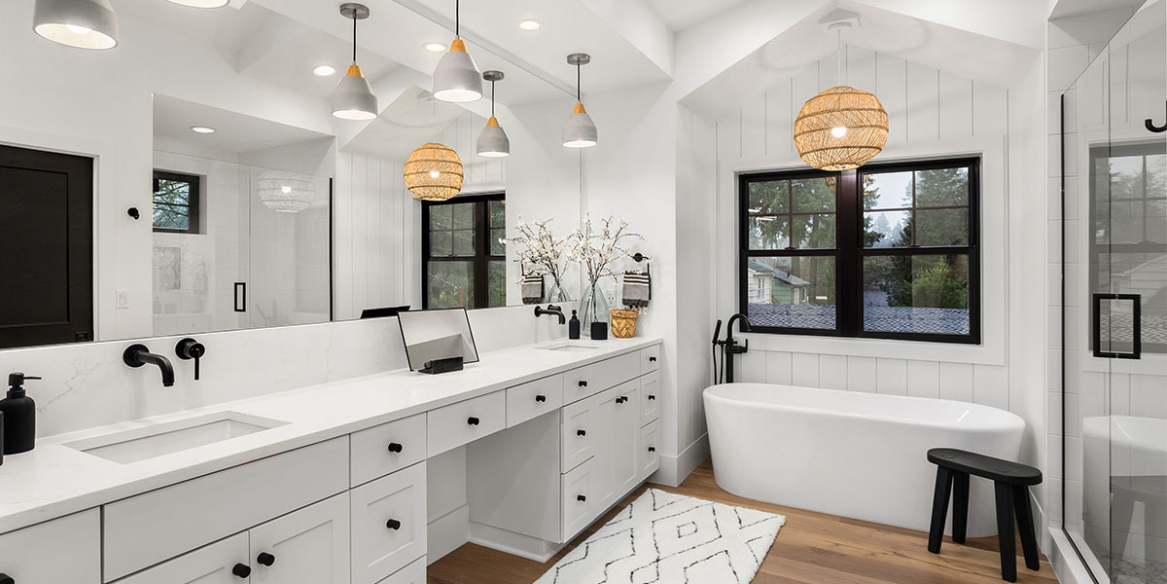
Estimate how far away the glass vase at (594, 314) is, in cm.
381.4
